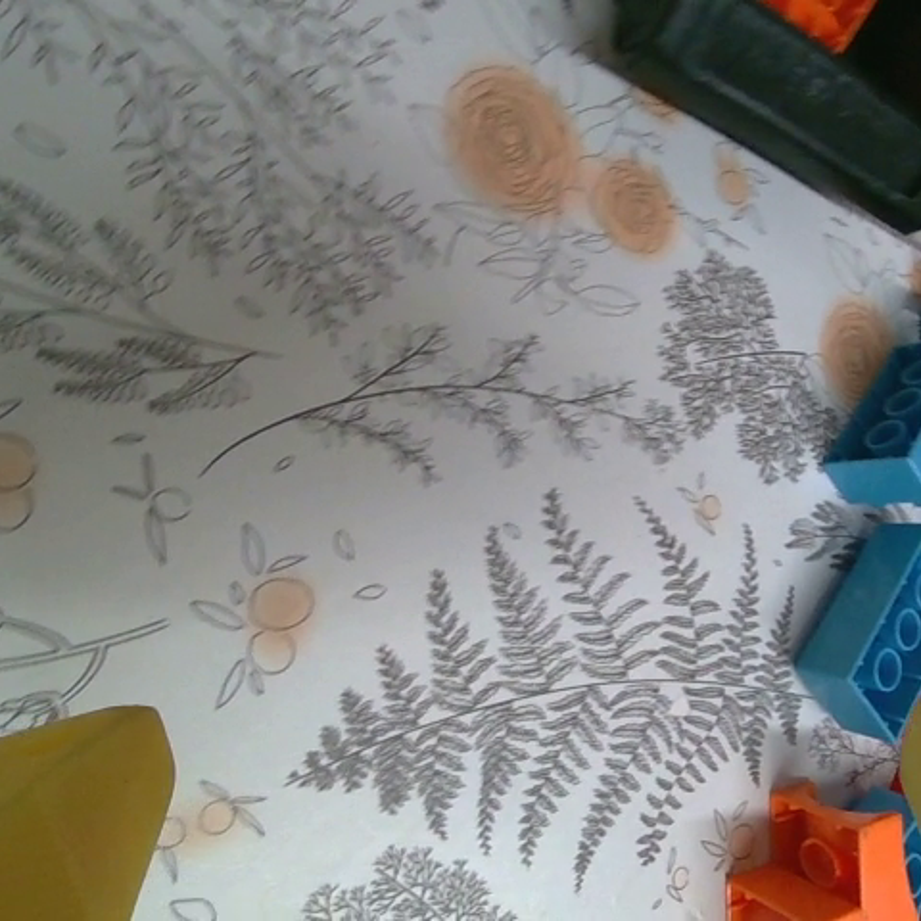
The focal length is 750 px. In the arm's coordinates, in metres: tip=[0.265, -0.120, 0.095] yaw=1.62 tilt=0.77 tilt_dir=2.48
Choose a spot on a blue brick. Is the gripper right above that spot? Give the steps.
Blue brick: at (873, 647)
Where the gripper would land: (336, 656)
Offset right in the image: about 0.161 m
Offset up in the image: about -0.009 m
Image right, in the arm's axes = (cos(yaw), sin(yaw)) = (cos(1.62), sin(1.62)) = (-0.049, 0.999)
Image up, in the arm's axes = (-sin(yaw), cos(yaw)) = (-0.999, -0.049)
Move = offset right * image right + offset up * image up = 0.161 * (-0.049, 0.999) + (-0.009) * (-0.999, -0.049) = (0.001, 0.161) m
New position = tip + move = (0.265, -0.120) + (0.001, 0.161) = (0.266, 0.041) m
Length of the move = sqrt(0.001^2 + 0.161^2) = 0.161 m
Lined up (within 0.02 m)? 0.161 >= 0.02, so no
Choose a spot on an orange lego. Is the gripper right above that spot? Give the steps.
Orange lego: at (835, 868)
Where the gripper would land: (336, 656)
Offset right in the image: about 0.137 m
Offset up in the image: about -0.069 m
Image right, in the arm's axes = (cos(yaw), sin(yaw)) = (cos(1.62), sin(1.62)) = (-0.049, 0.999)
Image up, in the arm's axes = (-sin(yaw), cos(yaw)) = (-0.999, -0.049)
Move = offset right * image right + offset up * image up = 0.137 * (-0.049, 0.999) + (-0.069) * (-0.999, -0.049) = (0.062, 0.140) m
New position = tip + move = (0.265, -0.120) + (0.062, 0.140) = (0.327, 0.020) m
Length of the move = sqrt(0.062^2 + 0.140^2) = 0.153 m
Lined up (within 0.02 m)? 0.153 >= 0.02, so no
